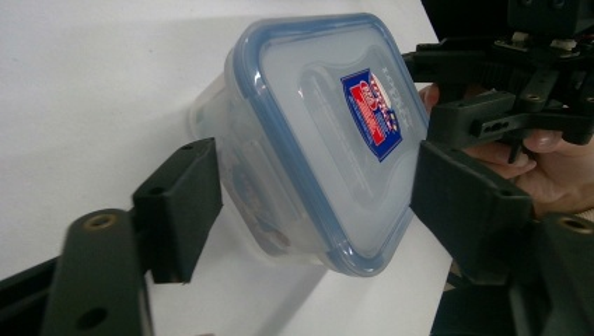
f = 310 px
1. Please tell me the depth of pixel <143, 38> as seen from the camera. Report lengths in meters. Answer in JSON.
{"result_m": 0.120}
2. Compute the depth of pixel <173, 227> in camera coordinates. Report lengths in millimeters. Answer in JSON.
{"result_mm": 62}
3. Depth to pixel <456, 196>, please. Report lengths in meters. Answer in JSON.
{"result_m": 0.074}
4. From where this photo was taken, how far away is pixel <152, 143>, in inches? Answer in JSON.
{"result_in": 4.4}
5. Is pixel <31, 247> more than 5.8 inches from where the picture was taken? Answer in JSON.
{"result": false}
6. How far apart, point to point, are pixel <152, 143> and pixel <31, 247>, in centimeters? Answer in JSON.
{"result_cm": 4.7}
